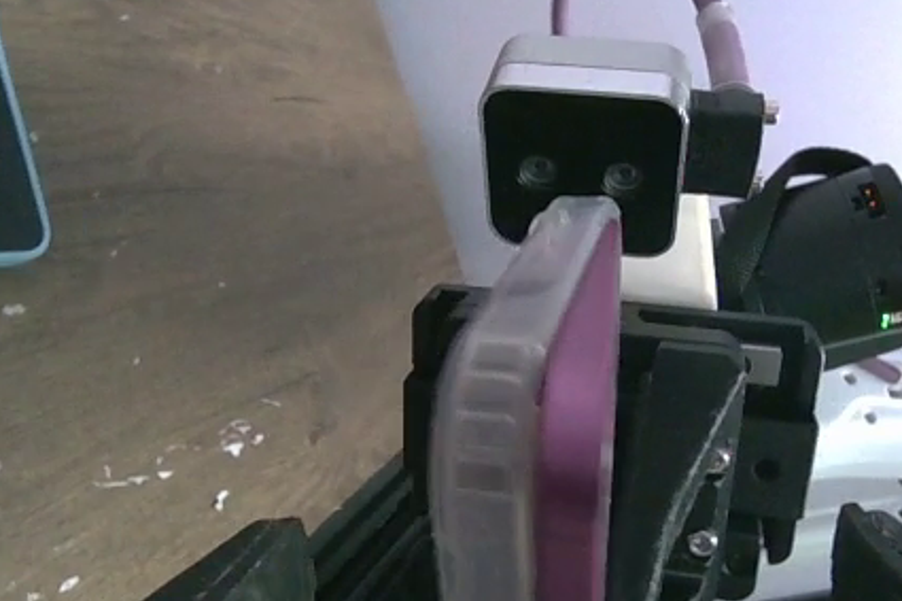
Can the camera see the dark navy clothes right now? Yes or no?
no
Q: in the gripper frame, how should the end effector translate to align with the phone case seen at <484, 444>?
left by 0.9 centimetres, then up by 1.7 centimetres
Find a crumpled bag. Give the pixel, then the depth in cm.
crumpled bag not found
